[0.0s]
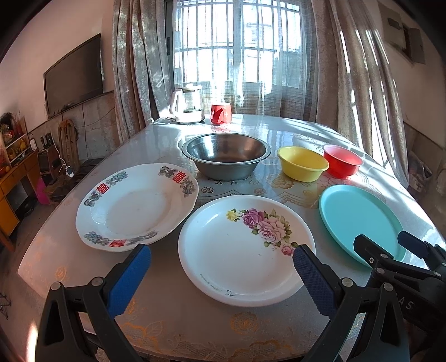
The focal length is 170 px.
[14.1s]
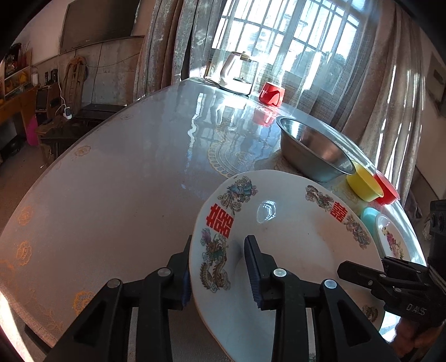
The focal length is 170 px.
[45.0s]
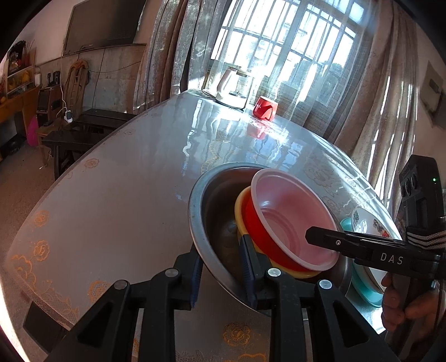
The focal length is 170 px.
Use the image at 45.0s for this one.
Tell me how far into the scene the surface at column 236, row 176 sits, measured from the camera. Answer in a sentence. It's roughly 18.1 cm from the lens.
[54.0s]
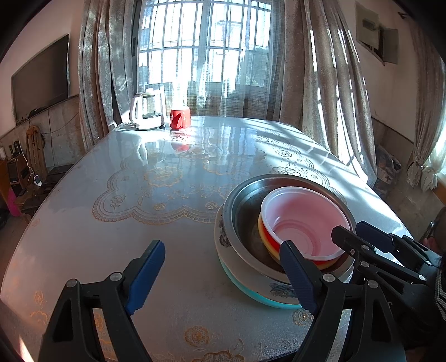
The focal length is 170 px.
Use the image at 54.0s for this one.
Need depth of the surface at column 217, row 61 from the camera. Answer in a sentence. Its depth is about 90.4 cm.
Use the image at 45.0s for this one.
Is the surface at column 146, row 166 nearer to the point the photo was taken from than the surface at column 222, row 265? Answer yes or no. no
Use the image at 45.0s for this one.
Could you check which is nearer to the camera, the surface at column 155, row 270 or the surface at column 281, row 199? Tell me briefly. The surface at column 155, row 270, I think.
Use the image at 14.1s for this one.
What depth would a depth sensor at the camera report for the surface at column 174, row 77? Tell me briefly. 80.8 cm, roughly.
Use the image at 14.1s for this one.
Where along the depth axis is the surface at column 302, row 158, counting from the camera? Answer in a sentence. I'd estimate 23.8 cm.
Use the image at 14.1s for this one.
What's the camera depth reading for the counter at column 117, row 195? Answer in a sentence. The counter at column 117, row 195 sits about 14.7 cm away.
